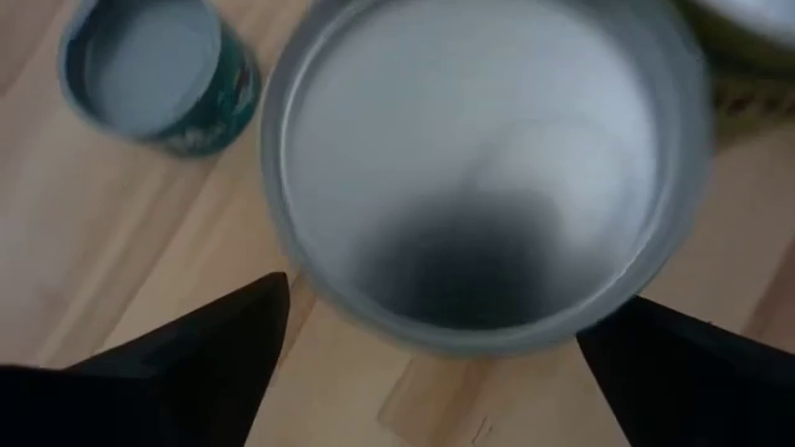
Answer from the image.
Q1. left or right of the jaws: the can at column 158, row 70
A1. left

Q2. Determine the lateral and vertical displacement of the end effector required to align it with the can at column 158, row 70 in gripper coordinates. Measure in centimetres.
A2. left by 10.2; up by 6.0

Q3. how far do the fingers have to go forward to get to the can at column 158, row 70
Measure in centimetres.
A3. 6.6

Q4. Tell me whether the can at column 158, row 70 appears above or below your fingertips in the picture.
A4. above

